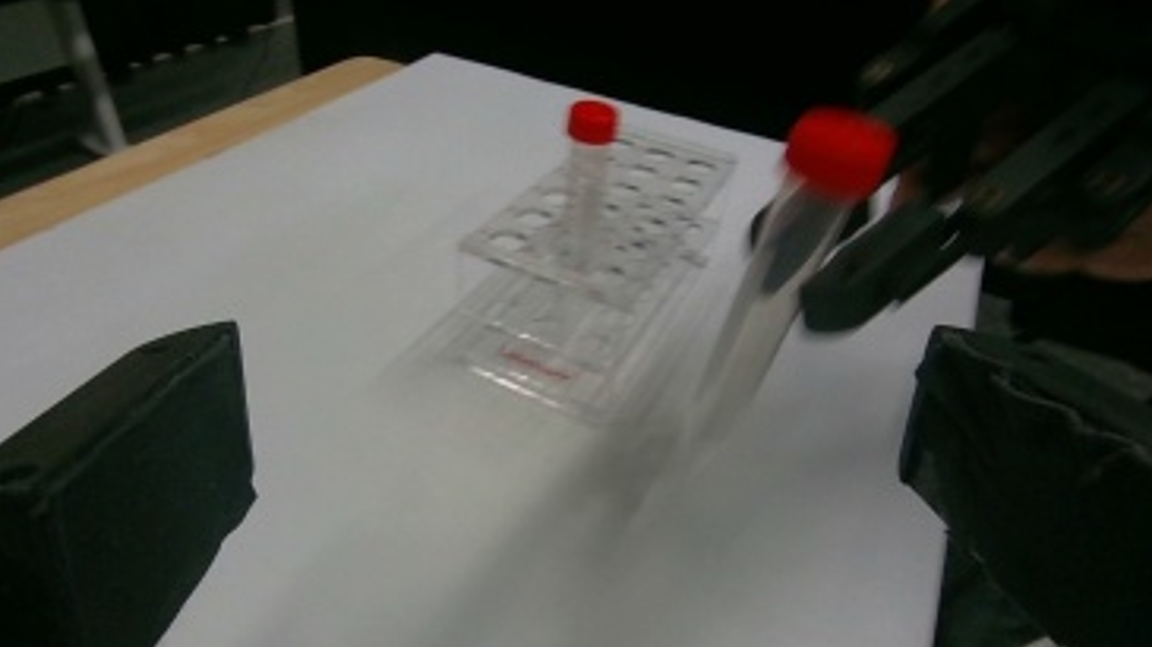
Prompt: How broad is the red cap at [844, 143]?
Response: approx. 0.020 metres

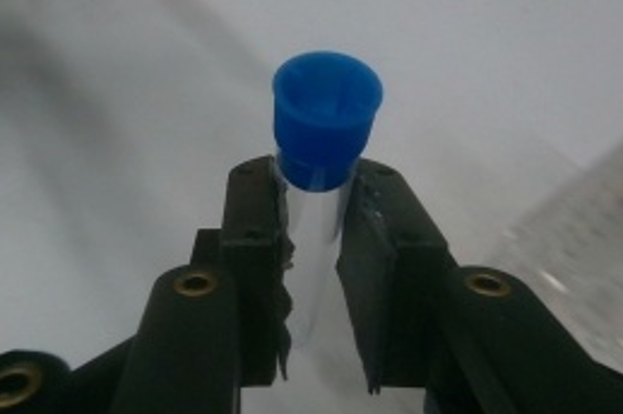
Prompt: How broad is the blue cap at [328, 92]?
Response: approx. 0.012 metres

